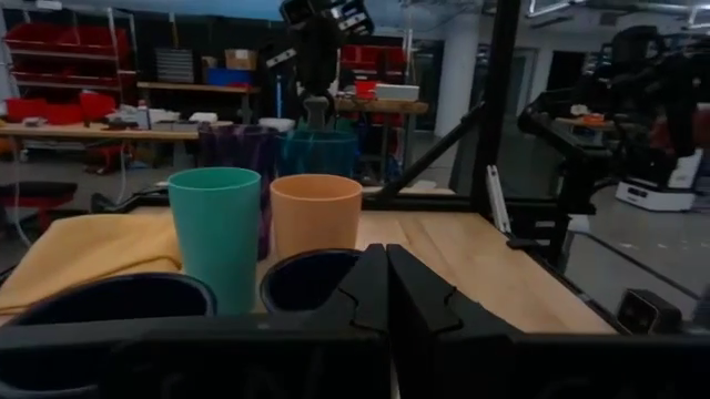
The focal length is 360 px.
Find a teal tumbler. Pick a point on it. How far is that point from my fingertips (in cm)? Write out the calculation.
Where the fingertips would meet: at (390, 265), depth ≈ 11.0 cm
Teal tumbler: at (318, 153), depth ≈ 37.6 cm
Ahead = object depth - fingertip depth = 37.6 - 11.0 = 26.6 cm
Right of the fingertips ≈ -5.0 cm
Down from the fingertips ≈ -7.1 cm
Straight-line distance = √(ahead² + right² + down²) = √(26.6² + (-5.0)² + (-7.1)²) = 28.0 cm
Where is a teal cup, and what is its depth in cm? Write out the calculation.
Location: (213, 193)
Edges: (179, 241), (256, 241)
Span in pixels = 256 - 179 = 77 px
Real span ≈ 6.3 cm
Depth = focal length · real span / span in pixels = 360 · 6.3 / 77 = 29.5 cm
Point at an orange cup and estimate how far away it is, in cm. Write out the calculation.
Location: (316, 204)
Edges: (273, 217), (360, 210)
Span in pixels = √((360 - 273)² + (217 - 210)²) = 87 px
Real span ≈ 7.1 cm
Depth = focal length · real span / span in pixels = 360 · 7.1 / 87 = 29.4 cm
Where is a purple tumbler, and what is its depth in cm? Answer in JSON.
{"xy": [240, 145], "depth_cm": 38.0}
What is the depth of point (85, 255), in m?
0.464
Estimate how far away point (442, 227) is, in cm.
70.3
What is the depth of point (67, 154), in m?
4.013
